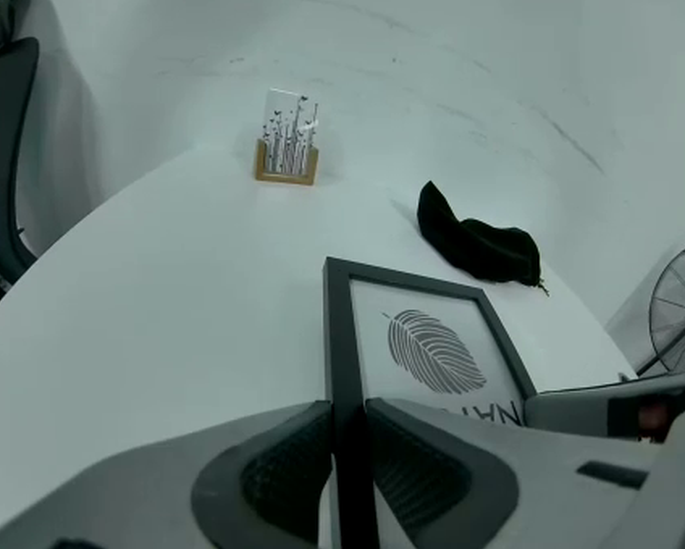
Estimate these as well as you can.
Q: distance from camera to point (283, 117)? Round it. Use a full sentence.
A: Along the camera's viewing axis, point (283, 117) is 14 in out.
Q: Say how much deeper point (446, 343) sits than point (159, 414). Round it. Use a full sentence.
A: From the camera, point (446, 343) is more distant than point (159, 414) by 2 in.
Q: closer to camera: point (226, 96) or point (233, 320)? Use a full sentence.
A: Comparing how far point (226, 96) and point (233, 320) are from the camera, the nearer is point (233, 320).
